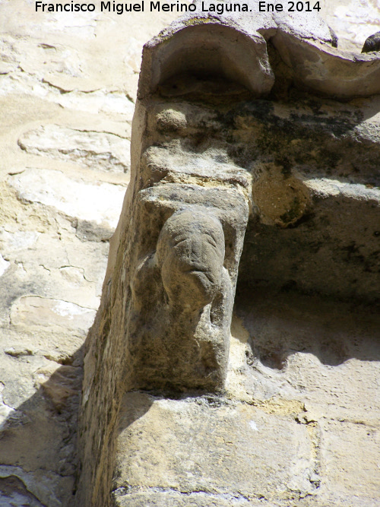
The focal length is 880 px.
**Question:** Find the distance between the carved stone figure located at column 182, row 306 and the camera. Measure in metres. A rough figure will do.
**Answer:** 1.3

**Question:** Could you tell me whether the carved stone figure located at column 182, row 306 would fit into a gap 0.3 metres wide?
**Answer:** yep

